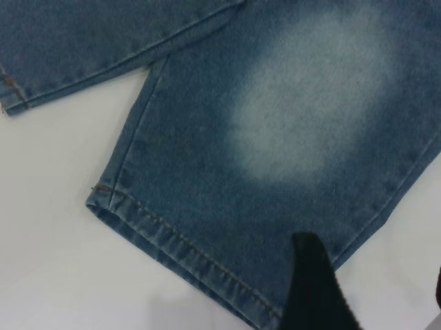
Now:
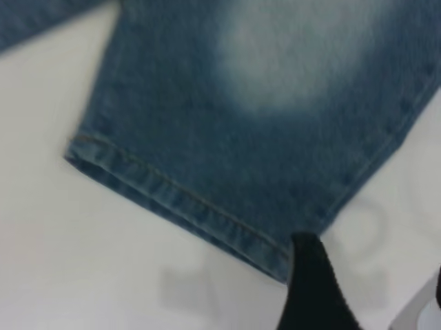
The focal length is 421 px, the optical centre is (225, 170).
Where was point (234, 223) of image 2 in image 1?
[232, 280]
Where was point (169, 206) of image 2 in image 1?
[175, 258]
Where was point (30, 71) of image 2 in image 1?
[62, 124]
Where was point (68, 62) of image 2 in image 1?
[97, 120]
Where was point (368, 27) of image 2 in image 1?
[363, 116]
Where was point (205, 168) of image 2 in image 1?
[210, 225]
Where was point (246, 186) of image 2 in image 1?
[245, 245]
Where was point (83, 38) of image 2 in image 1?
[113, 99]
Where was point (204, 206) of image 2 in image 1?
[207, 261]
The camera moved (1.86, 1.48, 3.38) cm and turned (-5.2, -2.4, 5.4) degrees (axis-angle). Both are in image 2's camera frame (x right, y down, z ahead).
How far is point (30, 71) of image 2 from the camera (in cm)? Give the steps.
Same point in image 1: (62, 124)
Lens distortion: small
Corrected for the turn = (62, 124) rotated by (5.2, 2.4, -5.4) degrees = (75, 101)
Disparity in x = 75 - 30 = 45 px
Pixels from centre = 75 - 225 = -150 px
Depth = (focal length * move right - pixels from centre * move ahead) / disparity = (421 * 1.86 - (-150) * 3.38) / 45 = (783.06 - (-507)) / 45 = 1290.06 / 45 = 28.7 cm
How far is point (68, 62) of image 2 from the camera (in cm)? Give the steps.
Same point in image 1: (97, 120)
Lens distortion: small
Corrected for the turn = (97, 120) rotated by (5.2, 2.4, -5.4) degrees = (108, 93)
Disparity in x = 108 - 68 = 40 px
Pixels from centre = 108 - 225 = -117 px
Depth = (focal length * move right - pixels from centre * move ahead) / disparity = (421 * 1.86 - (-117) * 3.38) / 40 = (783.06 - (-395.46)) / 40 = 1178.52 / 40 = 29.5 cm
